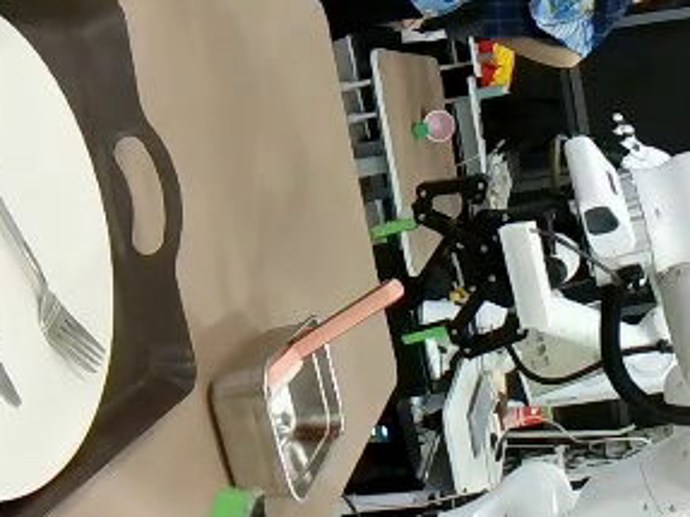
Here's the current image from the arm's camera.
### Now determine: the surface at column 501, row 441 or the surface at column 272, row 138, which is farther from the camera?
the surface at column 501, row 441

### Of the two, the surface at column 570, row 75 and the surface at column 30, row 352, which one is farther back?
the surface at column 570, row 75

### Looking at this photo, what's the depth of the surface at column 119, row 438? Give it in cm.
52.7 centimetres

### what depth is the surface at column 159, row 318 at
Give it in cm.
61.6 centimetres

